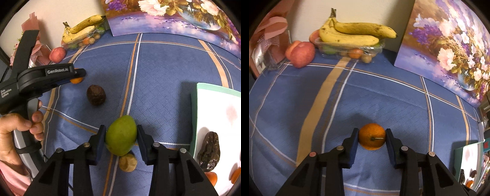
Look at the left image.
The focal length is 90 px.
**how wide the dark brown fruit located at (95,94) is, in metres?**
0.031

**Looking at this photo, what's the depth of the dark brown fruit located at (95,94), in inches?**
5.6

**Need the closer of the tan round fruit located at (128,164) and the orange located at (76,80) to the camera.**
tan round fruit

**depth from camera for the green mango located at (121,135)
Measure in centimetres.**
9.6

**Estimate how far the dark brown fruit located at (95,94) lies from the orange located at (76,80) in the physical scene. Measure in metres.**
0.078

